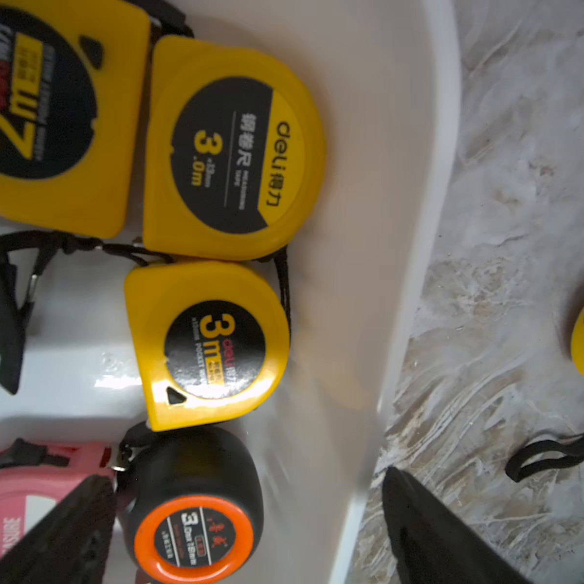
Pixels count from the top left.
Give the two-axis move, ignoring depth, that centers the gripper on the pink tape.
(1) 9 cm to the right and 3 cm up
(2) 9 cm to the left and 3 cm down
(3) 9 cm to the left and 3 cm up
(4) 9 cm to the right and 3 cm down
2
